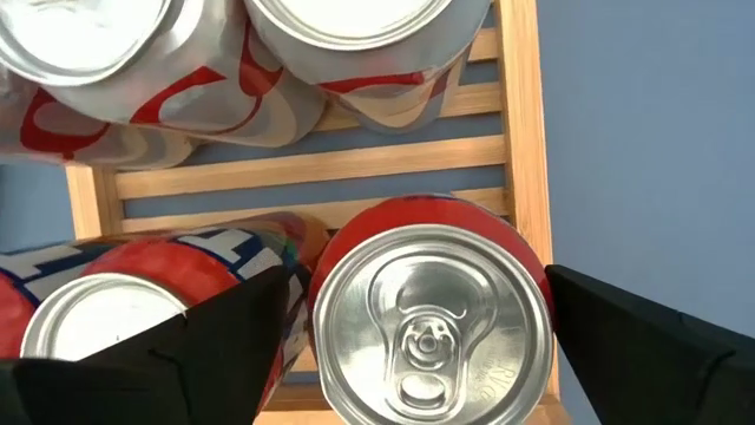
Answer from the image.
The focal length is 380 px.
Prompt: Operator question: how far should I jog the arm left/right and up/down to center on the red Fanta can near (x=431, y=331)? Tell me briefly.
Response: Shift it 0.2 cm right and 0.2 cm down.

